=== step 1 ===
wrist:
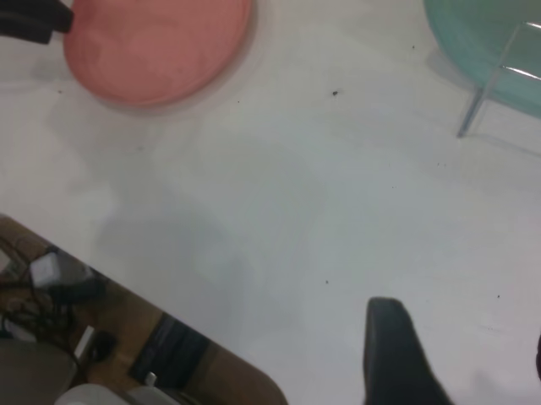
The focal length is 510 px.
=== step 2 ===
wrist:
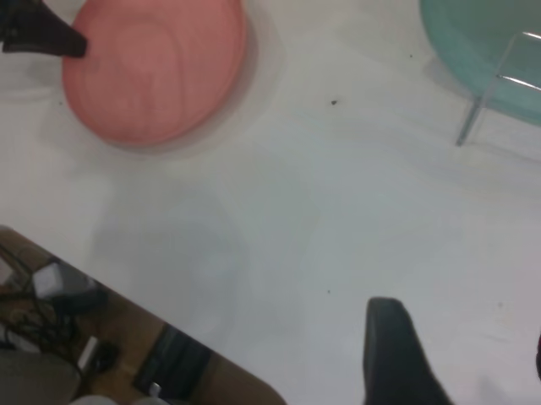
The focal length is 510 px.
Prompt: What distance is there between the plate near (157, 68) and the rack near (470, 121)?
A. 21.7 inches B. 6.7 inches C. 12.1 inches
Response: C. 12.1 inches

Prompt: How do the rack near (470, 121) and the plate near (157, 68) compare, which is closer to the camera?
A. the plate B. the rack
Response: B. the rack

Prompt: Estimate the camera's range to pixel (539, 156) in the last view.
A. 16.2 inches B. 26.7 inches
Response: A. 16.2 inches

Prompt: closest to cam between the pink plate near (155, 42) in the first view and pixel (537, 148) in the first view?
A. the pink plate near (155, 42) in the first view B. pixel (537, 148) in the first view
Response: B. pixel (537, 148) in the first view

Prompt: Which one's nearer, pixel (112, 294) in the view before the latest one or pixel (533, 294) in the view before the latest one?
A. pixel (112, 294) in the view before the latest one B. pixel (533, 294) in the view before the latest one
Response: B. pixel (533, 294) in the view before the latest one

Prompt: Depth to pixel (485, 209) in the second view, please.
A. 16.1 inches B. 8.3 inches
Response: A. 16.1 inches

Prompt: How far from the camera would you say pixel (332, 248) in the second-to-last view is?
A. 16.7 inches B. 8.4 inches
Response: A. 16.7 inches

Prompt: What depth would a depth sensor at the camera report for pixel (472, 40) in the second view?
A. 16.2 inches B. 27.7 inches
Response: A. 16.2 inches

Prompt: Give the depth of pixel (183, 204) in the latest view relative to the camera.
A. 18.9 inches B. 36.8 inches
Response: A. 18.9 inches

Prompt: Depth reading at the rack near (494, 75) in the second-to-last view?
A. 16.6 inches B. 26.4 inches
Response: A. 16.6 inches

